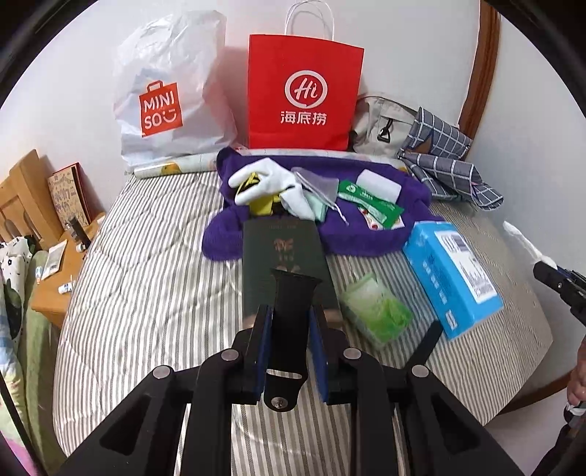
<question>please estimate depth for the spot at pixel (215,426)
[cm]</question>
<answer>approx. 4.3 cm</answer>
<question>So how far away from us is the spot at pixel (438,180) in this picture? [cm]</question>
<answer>approx. 40.0 cm</answer>
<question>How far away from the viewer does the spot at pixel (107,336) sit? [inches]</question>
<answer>approx. 7.3 in</answer>
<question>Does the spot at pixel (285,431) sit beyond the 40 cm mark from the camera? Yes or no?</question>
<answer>no</answer>
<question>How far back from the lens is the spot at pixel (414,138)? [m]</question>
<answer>approx. 0.419 m</answer>
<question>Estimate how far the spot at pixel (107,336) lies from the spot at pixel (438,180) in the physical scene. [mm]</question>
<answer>approx. 637 mm</answer>
